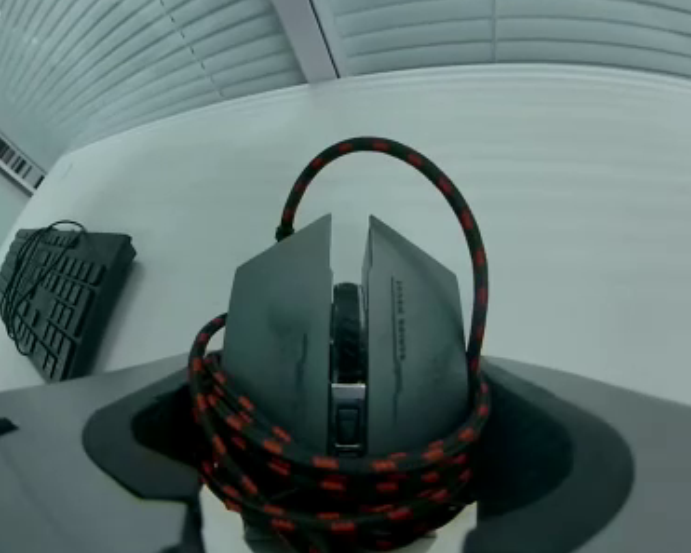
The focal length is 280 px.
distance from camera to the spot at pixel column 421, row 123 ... 7 in
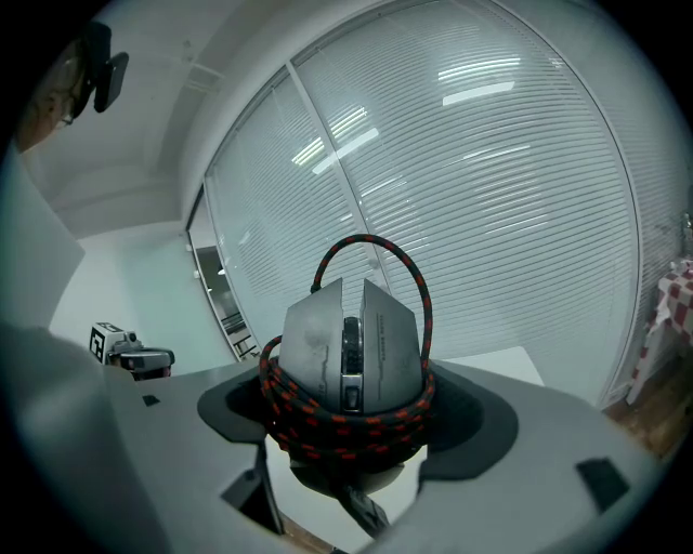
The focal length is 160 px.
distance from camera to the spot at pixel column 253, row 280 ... 44 in
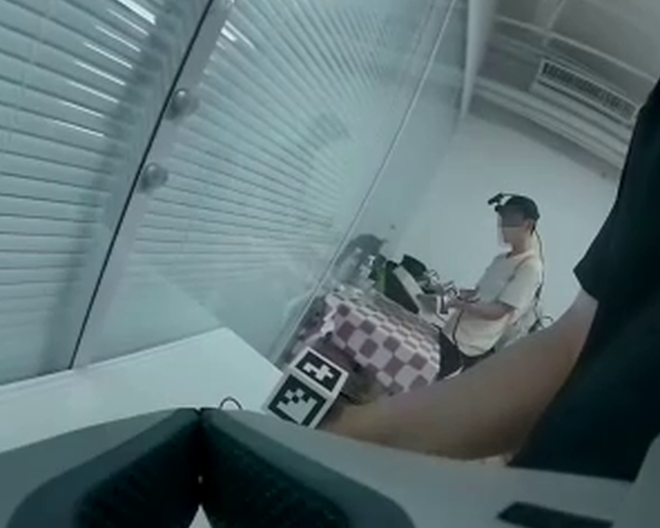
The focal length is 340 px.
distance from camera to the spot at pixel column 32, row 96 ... 9 in
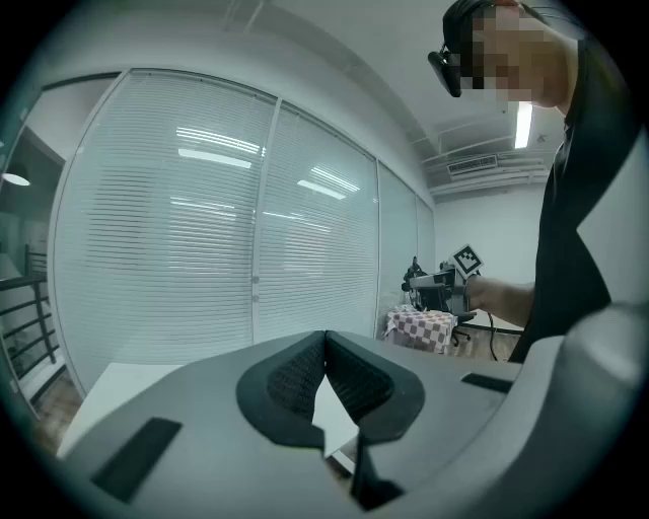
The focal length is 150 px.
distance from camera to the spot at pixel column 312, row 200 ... 43 in
